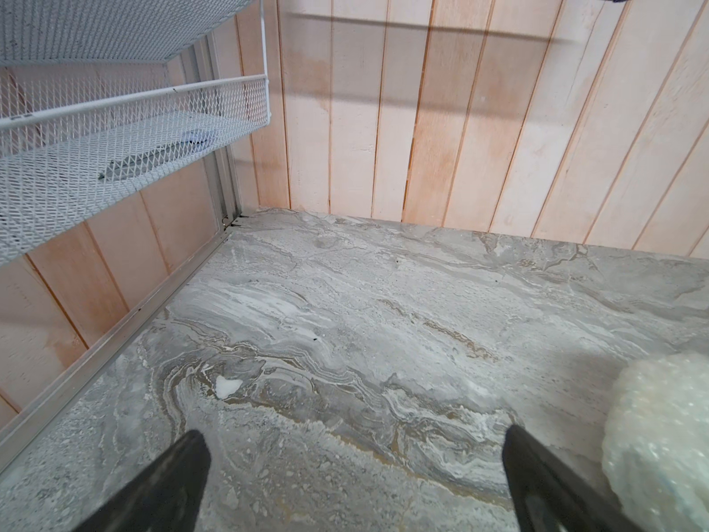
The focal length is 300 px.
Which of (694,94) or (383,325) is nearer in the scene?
(383,325)

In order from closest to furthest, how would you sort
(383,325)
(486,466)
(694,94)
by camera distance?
(486,466) → (383,325) → (694,94)

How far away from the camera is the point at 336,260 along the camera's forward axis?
36.0 cm

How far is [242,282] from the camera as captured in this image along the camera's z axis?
32.2cm

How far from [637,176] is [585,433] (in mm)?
354

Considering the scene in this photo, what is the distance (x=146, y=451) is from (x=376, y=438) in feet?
0.491

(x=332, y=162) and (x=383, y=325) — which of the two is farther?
(x=332, y=162)

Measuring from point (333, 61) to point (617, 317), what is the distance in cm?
41.4

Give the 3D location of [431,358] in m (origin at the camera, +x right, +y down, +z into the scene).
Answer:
(0.066, 0.075, 0.255)

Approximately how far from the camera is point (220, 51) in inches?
15.07

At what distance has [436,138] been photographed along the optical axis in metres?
0.395

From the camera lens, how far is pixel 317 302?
302mm

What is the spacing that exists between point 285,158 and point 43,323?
31.2 cm

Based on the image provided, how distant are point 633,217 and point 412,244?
31.4 cm

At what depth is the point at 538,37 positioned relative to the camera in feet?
1.090

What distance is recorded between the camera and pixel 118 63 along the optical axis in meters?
0.258

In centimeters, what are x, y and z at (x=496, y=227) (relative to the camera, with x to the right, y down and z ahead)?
(21.1, -5.3, 44.4)

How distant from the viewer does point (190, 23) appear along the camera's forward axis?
0.284m

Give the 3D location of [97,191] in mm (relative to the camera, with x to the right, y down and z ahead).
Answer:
(-140, -38, 164)

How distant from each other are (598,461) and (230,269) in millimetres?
357

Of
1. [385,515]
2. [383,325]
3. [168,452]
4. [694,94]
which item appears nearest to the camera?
[168,452]

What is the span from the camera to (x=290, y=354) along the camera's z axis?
0.252 metres

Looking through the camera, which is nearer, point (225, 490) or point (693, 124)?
point (225, 490)
